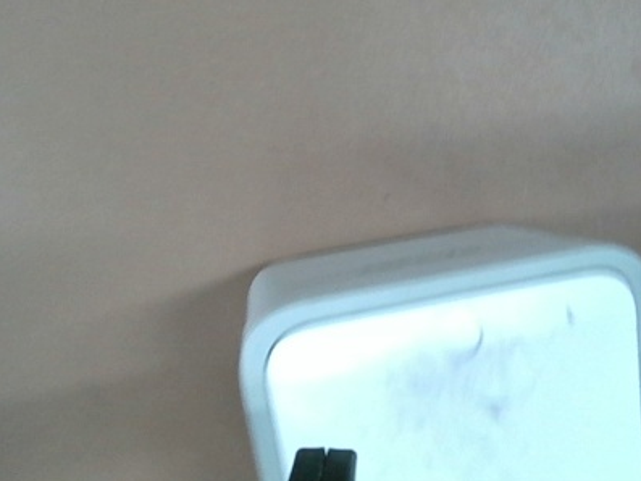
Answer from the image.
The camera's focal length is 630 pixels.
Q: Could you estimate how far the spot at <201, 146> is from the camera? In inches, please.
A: 12.0 in.
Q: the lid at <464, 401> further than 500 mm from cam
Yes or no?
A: No.
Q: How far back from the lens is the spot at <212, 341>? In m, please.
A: It's 0.318 m away.
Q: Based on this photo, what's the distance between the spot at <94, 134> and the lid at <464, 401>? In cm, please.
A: About 20.6 cm.
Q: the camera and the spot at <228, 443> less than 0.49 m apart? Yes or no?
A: Yes.
